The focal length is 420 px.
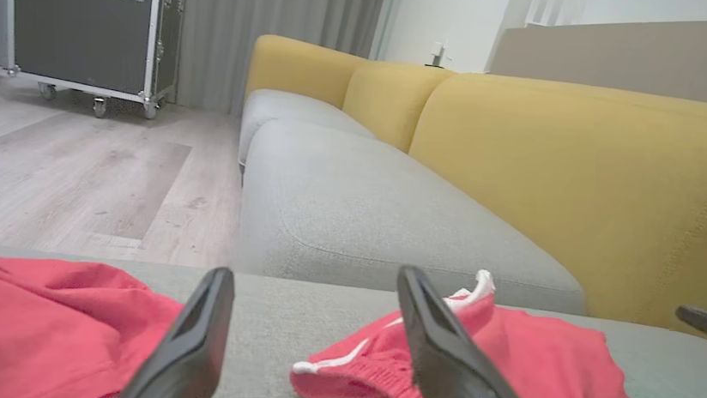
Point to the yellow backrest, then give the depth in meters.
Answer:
[622, 177], 0.805 meters

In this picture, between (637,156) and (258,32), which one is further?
(258,32)

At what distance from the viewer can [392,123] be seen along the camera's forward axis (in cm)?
185.4

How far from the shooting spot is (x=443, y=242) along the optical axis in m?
0.693

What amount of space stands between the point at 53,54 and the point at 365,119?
1.633 m

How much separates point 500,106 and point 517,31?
0.731 meters

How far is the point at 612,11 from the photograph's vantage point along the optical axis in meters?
1.680

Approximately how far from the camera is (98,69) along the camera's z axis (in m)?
2.149

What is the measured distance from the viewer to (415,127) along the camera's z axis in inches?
68.07

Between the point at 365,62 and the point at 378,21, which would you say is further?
the point at 378,21

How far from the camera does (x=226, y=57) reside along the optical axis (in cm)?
328.8

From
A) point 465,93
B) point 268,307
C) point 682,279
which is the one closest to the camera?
point 268,307

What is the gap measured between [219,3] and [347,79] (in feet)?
4.167

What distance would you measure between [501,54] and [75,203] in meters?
1.685

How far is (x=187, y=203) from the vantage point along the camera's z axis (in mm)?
1443

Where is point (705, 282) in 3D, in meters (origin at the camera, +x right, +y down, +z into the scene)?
(0.567, 0.135, 0.701)

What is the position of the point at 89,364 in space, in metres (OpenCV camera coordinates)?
(-0.128, 0.080, 0.183)

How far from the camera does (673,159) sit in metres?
0.729
